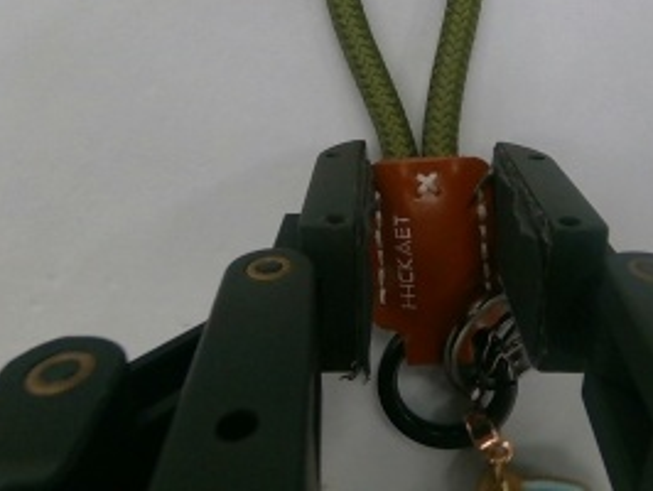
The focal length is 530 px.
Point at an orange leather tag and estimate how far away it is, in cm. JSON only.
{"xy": [430, 244], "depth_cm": 8.9}
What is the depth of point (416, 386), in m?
0.104
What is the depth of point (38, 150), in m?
0.108
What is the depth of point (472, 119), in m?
0.114
